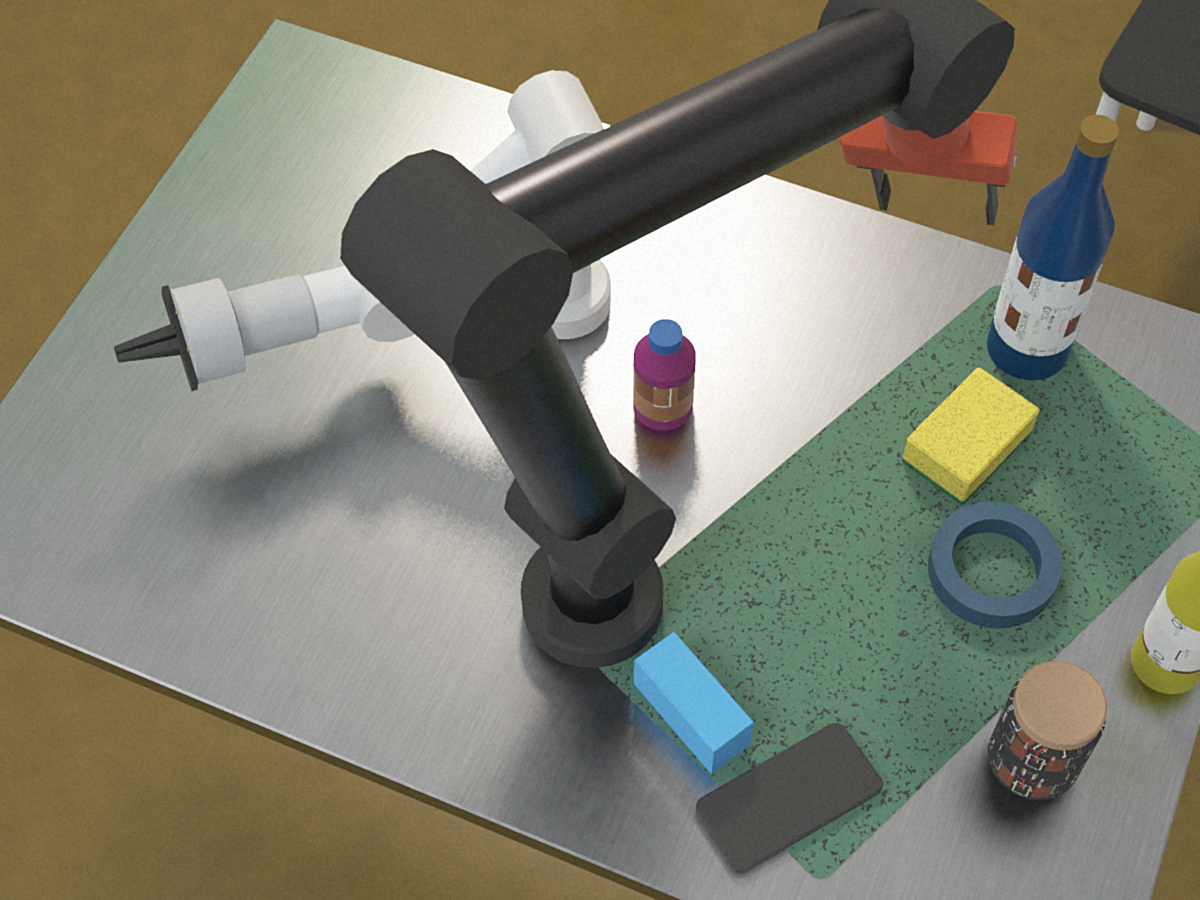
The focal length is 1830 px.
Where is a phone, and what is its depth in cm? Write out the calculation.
Pixel: (788, 797)
Opposite edges: (713, 840), (862, 753)
Size in pixels = √((862 - 713)² + (840 - 753)²) = 173 px
Actual size ≈ 14.3 cm
Distance = focal length × actual size / size in pixels = 1830 × 14.3 / 173 = 151.3 cm
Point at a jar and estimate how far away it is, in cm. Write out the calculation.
Pixel: (1047, 730)
Opposite edges: (1003, 708), (1091, 752)
Size in pixels = √((1091 - 1003)² + (752 - 708)²) = 98 px
Actual size ≈ 7.2 cm
Distance = focal length × actual size / size in pixels = 1830 × 7.2 / 98 = 134.4 cm
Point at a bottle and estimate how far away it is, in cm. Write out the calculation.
Pixel: (1055, 261)
Opposite edges: (1018, 232), (1102, 260)
Size in pixels = √((1102 - 1018)² + (260 - 232)²) = 89 px
Actual size ≈ 7.4 cm
Distance = focal length × actual size / size in pixels = 1830 × 7.4 / 89 = 152.2 cm
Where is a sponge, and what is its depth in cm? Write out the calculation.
Pixel: (970, 435)
Opposite edges: (927, 480), (1012, 390)
Size in pixels = √((1012 - 927)² + (480 - 390)²) = 124 px
Actual size ≈ 11.2 cm
Distance = focal length × actual size / size in pixels = 1830 × 11.2 / 124 = 165.3 cm
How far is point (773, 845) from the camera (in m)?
1.45
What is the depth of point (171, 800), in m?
2.43
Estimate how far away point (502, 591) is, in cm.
158.0
